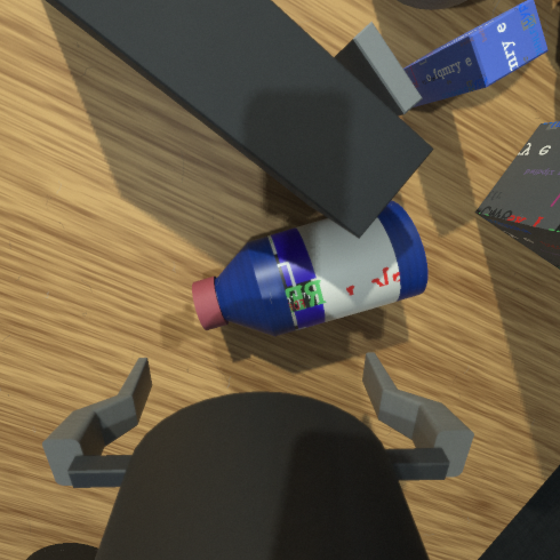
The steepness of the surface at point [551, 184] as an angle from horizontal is 90°.
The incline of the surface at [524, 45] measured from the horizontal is 0°.
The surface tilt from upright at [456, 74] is 0°.
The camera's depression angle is 68°.
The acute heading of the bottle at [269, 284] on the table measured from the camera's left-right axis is 15°.
